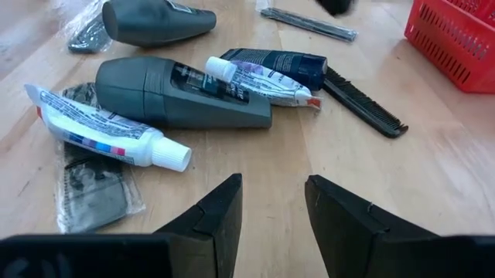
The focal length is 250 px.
Input: What forward advance puts the fingertips level with the black comb, in inches?
Output: 4.6in
Input: Determine the left-right offset of the black comb from the fingertips. (Unit: inches)
Output: right by 3.3in
Input: You're looking through the wrist camera. How would you move to aim straight at the white toothpaste tube, in inches?
Output: left by 3.7in, up by 0.5in
Input: how far to strafe and how far to raise or lower to aim at the grey bottle
(Unit: inches)
Output: left by 2.0in, up by 1.0in
Input: From the wrist cam's point of view, where is the sachet relative to the gripper's aim, horizontally and vertically, in inches?
Output: left by 3.9in, down by 0.6in
Input: In the gripper's own coordinates, how far up or down is the black comb from its approach axis, in inches?
Output: up by 0.5in
